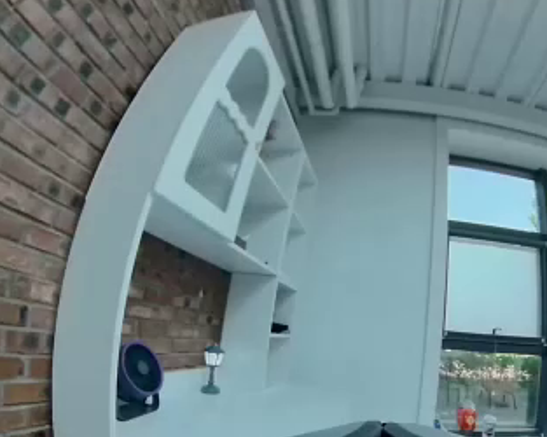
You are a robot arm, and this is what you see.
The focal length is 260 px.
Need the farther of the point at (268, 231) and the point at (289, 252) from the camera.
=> Comparing the point at (289, 252) and the point at (268, 231), the more distant object is the point at (289, 252).
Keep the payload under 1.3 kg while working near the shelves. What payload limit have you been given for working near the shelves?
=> My payload must stay under 1.3 kg.
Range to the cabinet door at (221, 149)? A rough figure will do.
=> The cabinet door at (221, 149) lies at roughly 0.8 m from the camera.
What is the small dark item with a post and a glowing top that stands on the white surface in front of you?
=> A lantern-style lamp
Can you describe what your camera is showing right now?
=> A white shelving unit stands against a brick wall, with a small lamp and a dark blue device on its lower surface and a large window to the right.
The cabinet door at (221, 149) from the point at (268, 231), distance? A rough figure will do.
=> Going straight from the cabinet door at (221, 149) to the point at (268, 231) covers 0.5 m.
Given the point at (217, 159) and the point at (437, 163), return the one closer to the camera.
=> The point at (217, 159) and the point at (437, 163) differ in depth, and the closer of them is the point at (217, 159).
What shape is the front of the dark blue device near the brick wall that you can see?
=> Round
